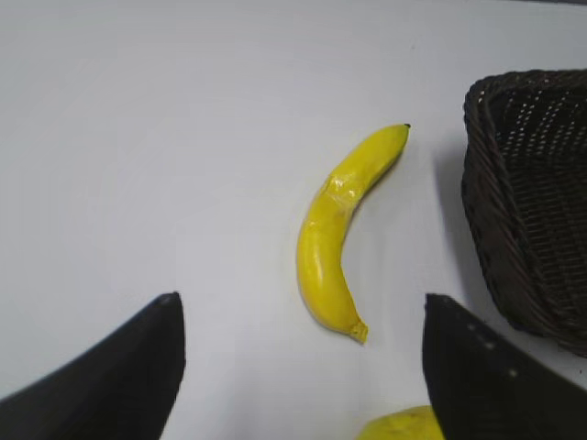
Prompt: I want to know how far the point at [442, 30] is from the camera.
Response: about 45.9 cm

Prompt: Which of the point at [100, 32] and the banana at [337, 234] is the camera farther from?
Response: the point at [100, 32]

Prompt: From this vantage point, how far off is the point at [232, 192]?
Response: about 37.8 cm

